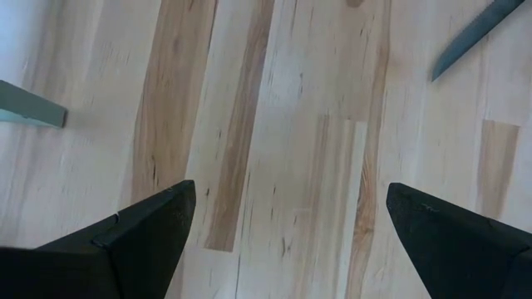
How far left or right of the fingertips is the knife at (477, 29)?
16.2 centimeters right
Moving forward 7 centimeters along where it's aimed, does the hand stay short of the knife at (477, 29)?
Yes
